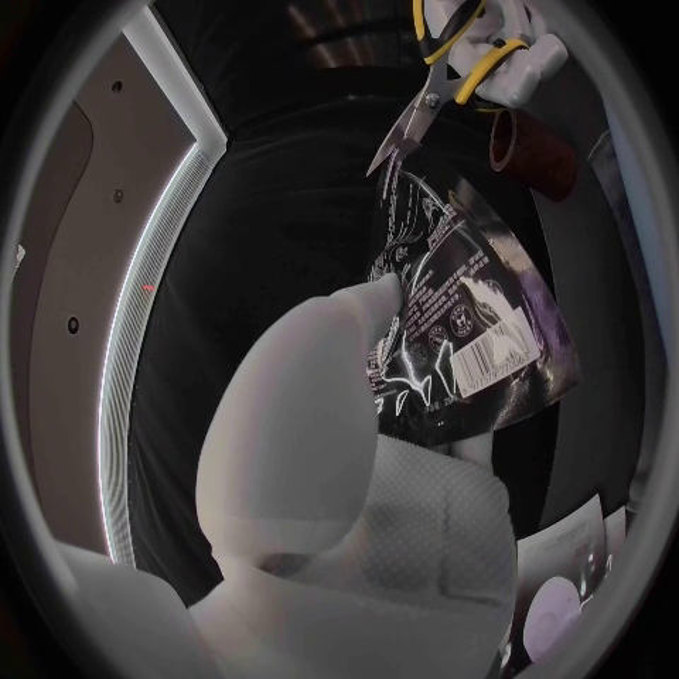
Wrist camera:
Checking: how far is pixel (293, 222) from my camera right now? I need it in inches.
27 inches
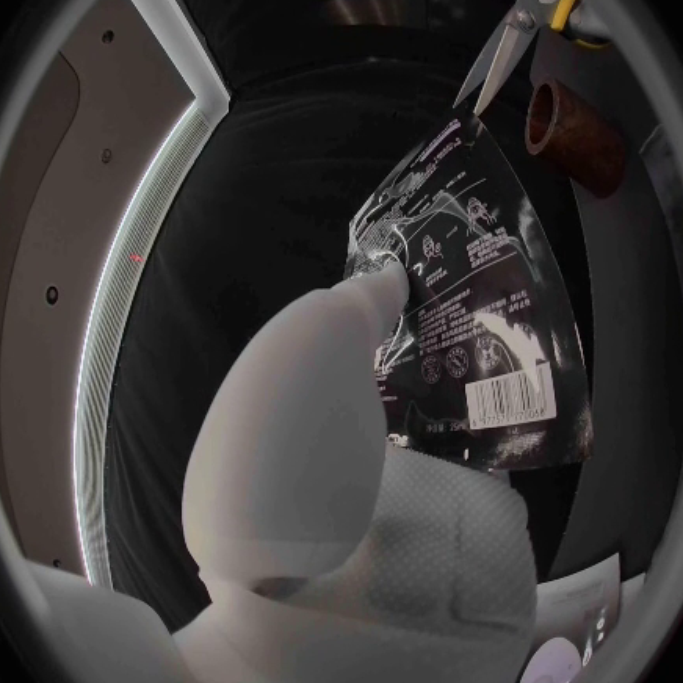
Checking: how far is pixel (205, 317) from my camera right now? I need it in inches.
27 inches
